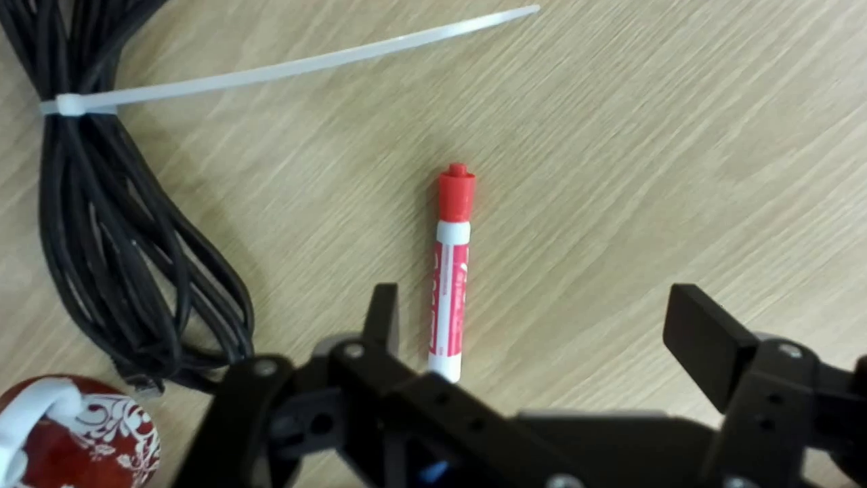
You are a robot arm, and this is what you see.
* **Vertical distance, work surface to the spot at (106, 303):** 35 millimeters.
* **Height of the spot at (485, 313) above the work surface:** 0 millimeters.
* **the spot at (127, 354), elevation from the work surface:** 35 millimeters.
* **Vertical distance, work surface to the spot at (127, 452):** 29 millimeters.
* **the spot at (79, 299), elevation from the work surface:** 30 millimeters.
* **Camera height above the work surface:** 246 millimeters.
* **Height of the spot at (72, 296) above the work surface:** 32 millimeters.
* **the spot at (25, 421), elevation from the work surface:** 74 millimeters.
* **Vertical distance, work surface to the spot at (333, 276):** 0 millimeters.
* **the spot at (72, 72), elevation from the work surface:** 33 millimeters.
